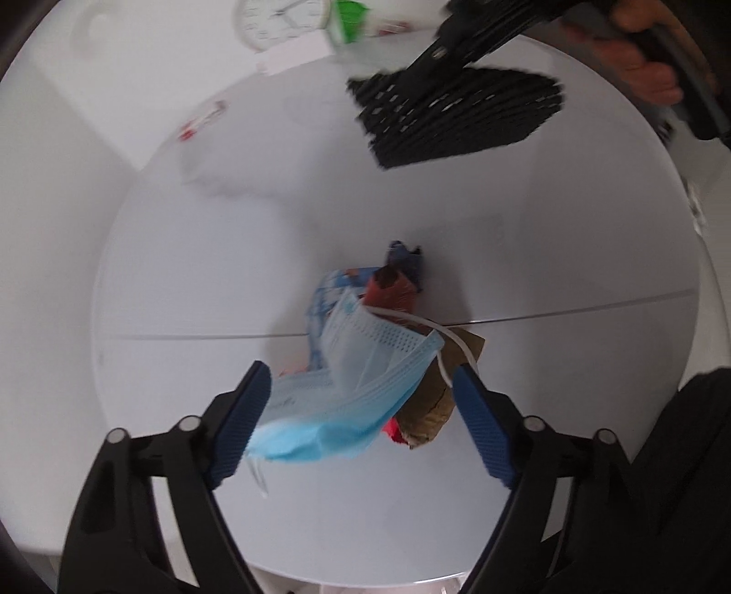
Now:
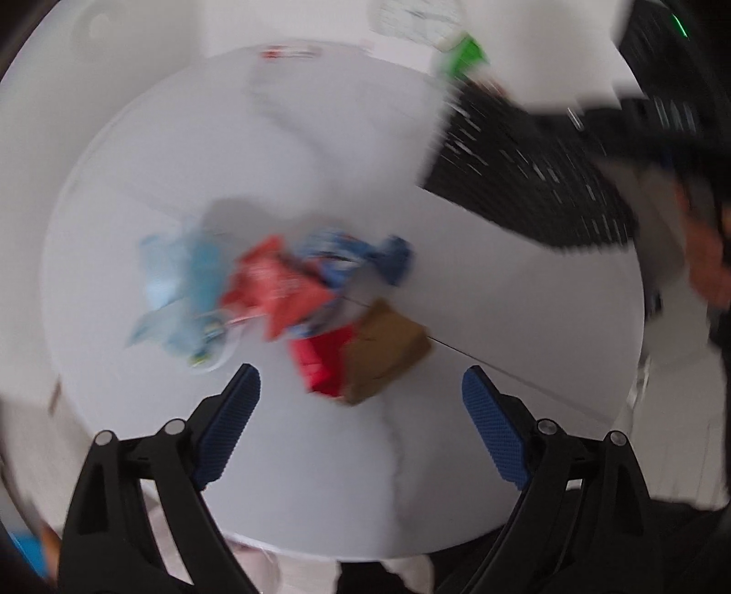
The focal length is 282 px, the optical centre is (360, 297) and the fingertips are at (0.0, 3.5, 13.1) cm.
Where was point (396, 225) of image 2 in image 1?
[388, 220]
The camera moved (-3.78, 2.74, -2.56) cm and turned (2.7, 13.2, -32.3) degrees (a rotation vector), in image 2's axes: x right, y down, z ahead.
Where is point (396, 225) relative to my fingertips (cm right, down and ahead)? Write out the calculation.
Same point in image 1: (388, 220)
Lens distortion: small
With the camera's turn undone = (388, 220) rotated by (-2.7, -13.2, 32.3) degrees = (359, 243)
Shift in x = 359 - 396 = -37 px
Pixels from centre = 359 - 360 = -1 px
Depth = (focal length * move right - pixels from centre * move ahead) / shift = (282 * (-3.78) - (-1) * (-2.56)) / (-37) = (-1065.96 - 2.56) / (-37) = -1068.52 / (-37) = 28.9 cm
Right of the camera ~ 3.7 cm
Down from the camera ~ -7.6 cm
Offset = (right, down, depth) - fingertips = (3.7, -7.6, 28.9) - (0.0, 3.5, 13.1) = (3.7, -11.1, 15.8) cm
Between the fingers? no
